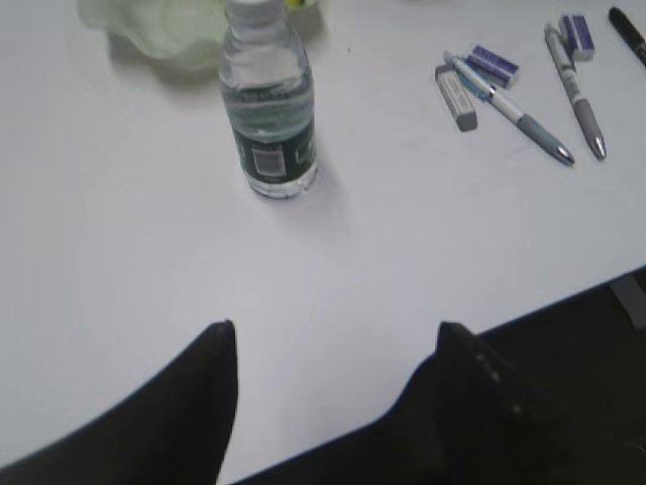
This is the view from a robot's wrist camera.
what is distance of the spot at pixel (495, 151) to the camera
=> About 413 millimetres
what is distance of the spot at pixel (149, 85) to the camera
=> About 449 millimetres
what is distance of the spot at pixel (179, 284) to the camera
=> About 363 millimetres
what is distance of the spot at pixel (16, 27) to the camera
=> About 483 millimetres
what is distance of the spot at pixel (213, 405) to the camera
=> About 99 millimetres
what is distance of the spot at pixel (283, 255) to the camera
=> About 372 millimetres
